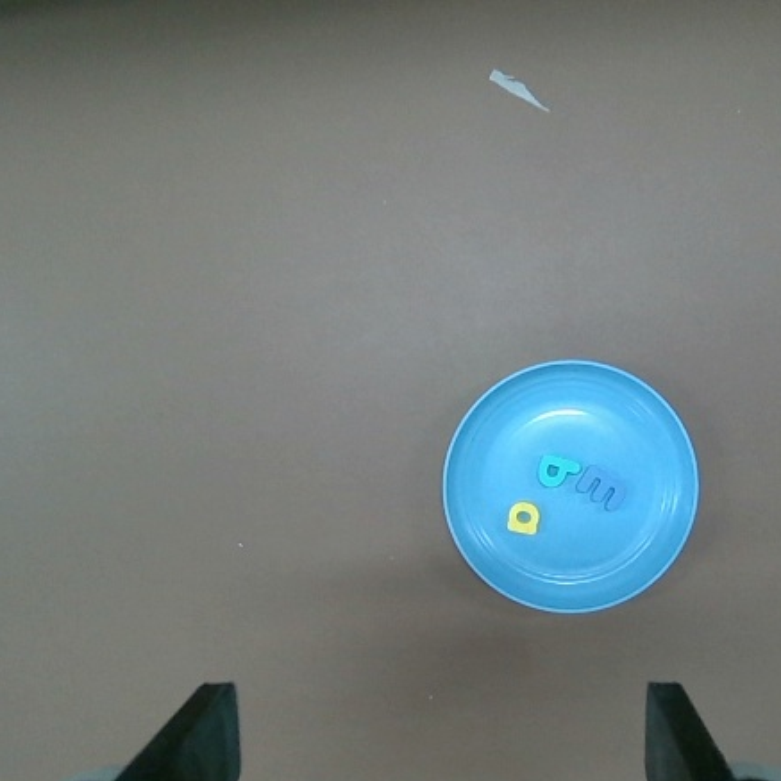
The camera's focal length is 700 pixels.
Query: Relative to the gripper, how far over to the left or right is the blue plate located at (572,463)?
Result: right: 7.7 cm
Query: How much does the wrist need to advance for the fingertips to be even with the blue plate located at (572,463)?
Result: ~38.7 cm
